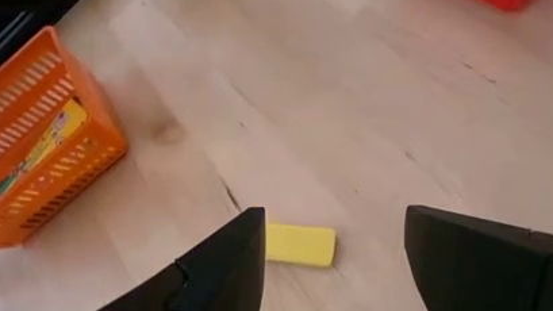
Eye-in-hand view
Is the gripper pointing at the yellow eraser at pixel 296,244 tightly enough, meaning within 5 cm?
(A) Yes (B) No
B
